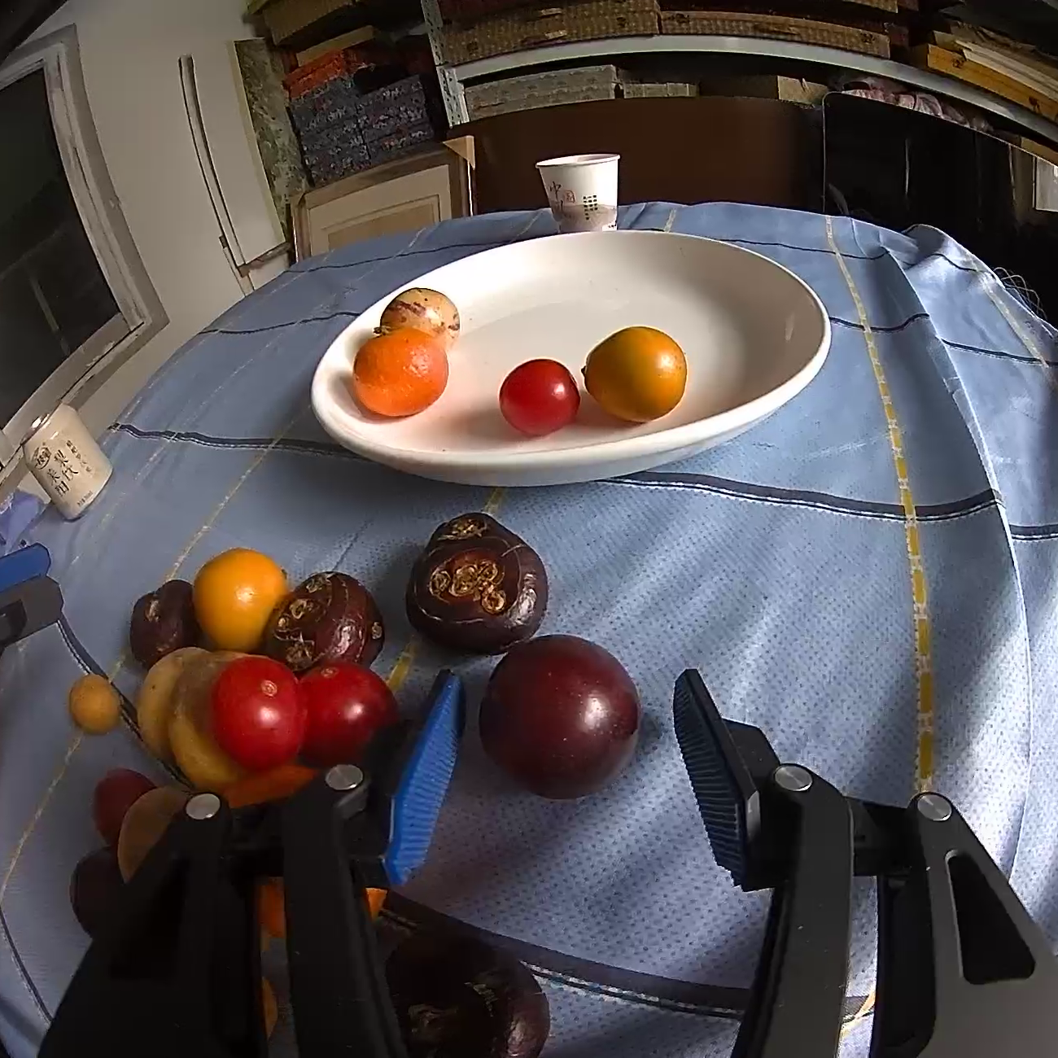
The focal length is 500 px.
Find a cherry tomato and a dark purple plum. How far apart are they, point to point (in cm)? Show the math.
Cherry tomato: pixel (538, 397), depth: about 18.0 cm
Dark purple plum: pixel (561, 714), depth: about 10.4 cm
Offset in the image plane: about 9.3 cm
Depth offset = 18.0 - 10.4 = 7.6 cm
Distance = sqrt(offset in the image plane^2 + depth offset^2) = sqrt(9.3^2 + 7.6^2) = 12.0 cm
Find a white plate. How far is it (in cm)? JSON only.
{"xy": [764, 269], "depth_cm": 23.7}
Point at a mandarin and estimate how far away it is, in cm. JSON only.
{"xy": [400, 373], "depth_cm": 19.9}
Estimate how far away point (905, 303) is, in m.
0.25
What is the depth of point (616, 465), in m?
0.15
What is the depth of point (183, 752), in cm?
9.8
